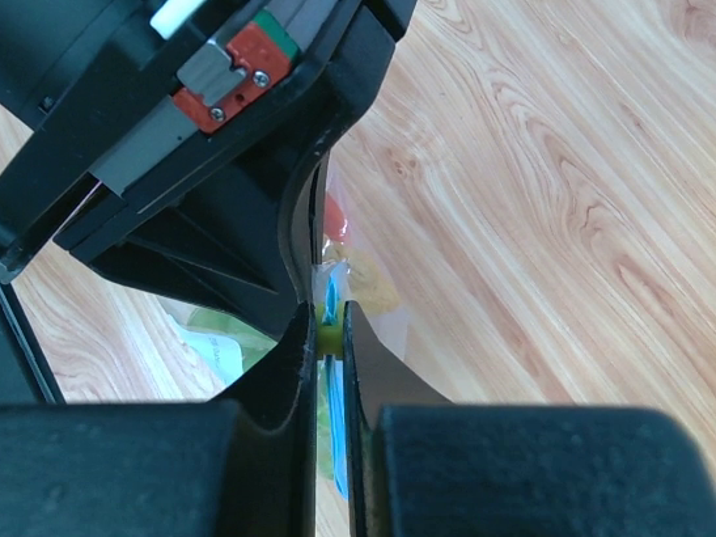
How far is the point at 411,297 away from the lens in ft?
1.111

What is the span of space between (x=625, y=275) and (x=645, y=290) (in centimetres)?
1.6

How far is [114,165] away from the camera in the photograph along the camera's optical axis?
8.4 cm

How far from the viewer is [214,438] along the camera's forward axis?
0.110ft

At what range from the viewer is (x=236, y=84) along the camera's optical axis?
0.217 ft

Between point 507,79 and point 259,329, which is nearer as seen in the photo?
point 259,329

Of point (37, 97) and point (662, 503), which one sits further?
point (37, 97)

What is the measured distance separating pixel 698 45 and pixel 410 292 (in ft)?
1.006

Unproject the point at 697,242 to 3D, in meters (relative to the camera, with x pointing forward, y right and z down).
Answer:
(0.358, 0.235, -0.018)

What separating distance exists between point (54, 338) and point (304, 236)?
272mm

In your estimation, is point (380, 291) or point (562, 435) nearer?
point (562, 435)

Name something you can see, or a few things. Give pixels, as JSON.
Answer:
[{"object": "light-blue zip strip", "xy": [338, 389]}]

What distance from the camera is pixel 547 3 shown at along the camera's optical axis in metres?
0.402

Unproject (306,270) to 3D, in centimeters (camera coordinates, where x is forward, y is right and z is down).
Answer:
(13.9, -1.4, 0.0)

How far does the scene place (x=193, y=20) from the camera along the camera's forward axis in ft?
0.199

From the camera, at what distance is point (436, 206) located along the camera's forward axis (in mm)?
355

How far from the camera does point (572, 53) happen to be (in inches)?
15.43

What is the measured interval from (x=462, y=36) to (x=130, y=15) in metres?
0.362
